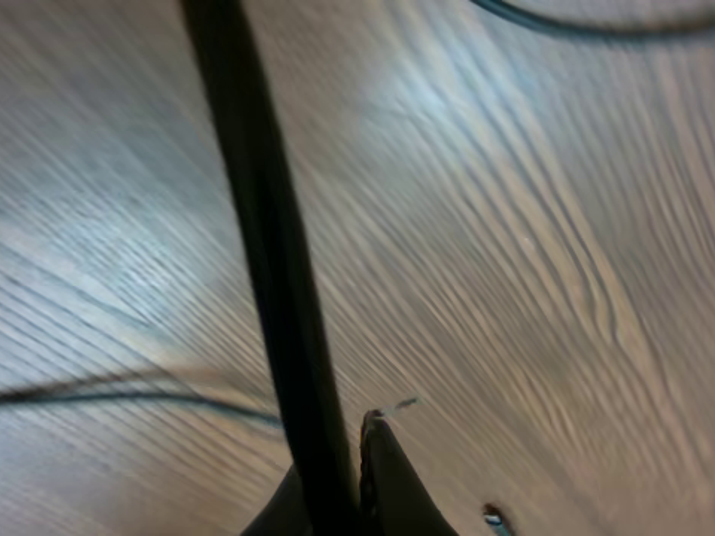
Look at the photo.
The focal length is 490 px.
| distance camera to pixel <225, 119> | 15.4 centimeters |
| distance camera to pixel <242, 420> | 22.5 centimeters |
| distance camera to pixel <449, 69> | 15.2 centimeters |
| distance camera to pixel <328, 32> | 14.4 centimeters |
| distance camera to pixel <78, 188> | 16.1 centimeters |
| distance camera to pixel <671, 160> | 17.6 centimeters |
